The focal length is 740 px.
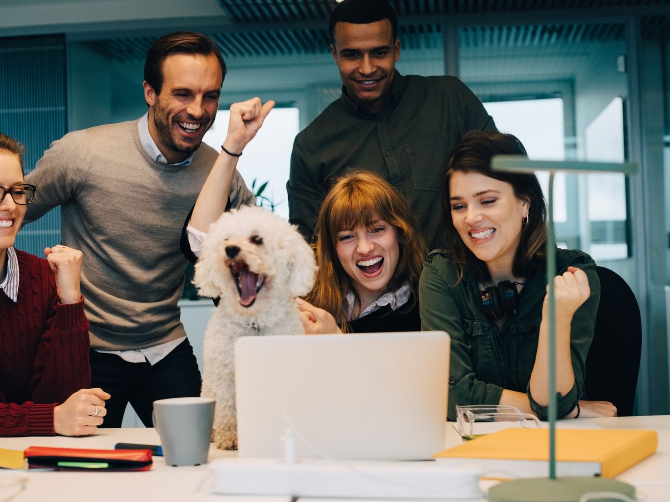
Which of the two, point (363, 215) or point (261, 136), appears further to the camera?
point (261, 136)

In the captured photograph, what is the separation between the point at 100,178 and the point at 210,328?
1070 mm

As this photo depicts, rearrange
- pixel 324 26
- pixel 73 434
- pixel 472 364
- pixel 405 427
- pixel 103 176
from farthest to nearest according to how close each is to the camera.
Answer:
1. pixel 324 26
2. pixel 103 176
3. pixel 472 364
4. pixel 73 434
5. pixel 405 427

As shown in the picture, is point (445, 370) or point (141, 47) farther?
point (141, 47)

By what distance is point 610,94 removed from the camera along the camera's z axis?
4.73 m

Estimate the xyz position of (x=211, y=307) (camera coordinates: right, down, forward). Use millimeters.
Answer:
(-789, 363, 4736)

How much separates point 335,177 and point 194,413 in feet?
5.04

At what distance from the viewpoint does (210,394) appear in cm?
151

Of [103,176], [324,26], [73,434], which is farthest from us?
[324,26]

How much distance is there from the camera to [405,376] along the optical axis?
1175 mm

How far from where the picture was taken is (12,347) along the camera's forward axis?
75.8 inches

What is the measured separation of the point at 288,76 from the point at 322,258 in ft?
9.70

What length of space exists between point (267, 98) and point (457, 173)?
3147mm

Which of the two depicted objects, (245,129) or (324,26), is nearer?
(245,129)

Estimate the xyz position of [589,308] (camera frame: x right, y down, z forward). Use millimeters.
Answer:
(662, 150, 1904)

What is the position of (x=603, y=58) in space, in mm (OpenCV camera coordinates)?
(1742, -1251, 4757)

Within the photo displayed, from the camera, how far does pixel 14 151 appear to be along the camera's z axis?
2034 millimetres

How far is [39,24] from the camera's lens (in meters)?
5.27

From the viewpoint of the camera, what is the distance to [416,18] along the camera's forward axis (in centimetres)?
482

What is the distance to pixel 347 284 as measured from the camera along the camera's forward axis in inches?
92.4

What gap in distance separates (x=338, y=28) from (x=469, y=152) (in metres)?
0.93

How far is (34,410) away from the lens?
1716mm

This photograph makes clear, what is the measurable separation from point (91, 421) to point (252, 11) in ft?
12.1
